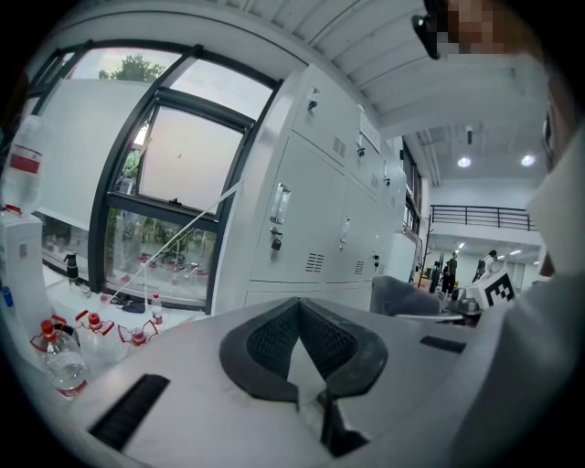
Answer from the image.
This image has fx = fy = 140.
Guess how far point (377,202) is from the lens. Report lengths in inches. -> 25.9
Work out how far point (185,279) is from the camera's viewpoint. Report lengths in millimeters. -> 1023
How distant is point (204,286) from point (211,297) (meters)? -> 0.276
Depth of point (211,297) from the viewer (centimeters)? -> 88.9
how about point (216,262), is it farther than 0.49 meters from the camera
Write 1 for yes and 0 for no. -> 1
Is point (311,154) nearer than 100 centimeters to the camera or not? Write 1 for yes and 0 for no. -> 1
